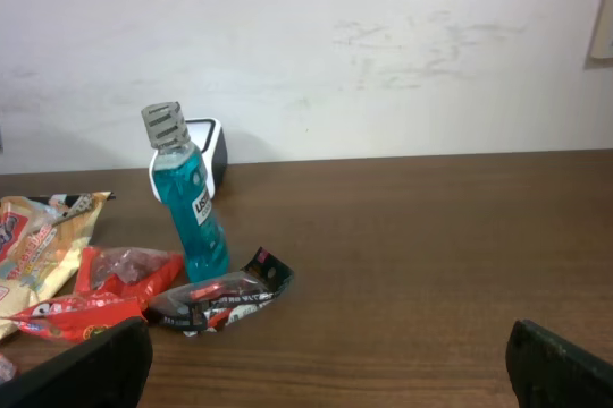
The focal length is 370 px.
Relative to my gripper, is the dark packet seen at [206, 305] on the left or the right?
left
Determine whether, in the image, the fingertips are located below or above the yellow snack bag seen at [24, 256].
below
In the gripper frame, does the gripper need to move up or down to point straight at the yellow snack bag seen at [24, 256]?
down
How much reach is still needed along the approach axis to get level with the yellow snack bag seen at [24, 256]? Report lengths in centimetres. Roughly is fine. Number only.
24
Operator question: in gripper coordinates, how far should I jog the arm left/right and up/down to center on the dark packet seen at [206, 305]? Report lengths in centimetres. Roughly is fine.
10 to the left, 14 down
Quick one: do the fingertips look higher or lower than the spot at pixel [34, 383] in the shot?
higher
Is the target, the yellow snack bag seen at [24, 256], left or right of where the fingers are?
left
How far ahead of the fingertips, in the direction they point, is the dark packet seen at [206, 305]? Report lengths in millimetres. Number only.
174
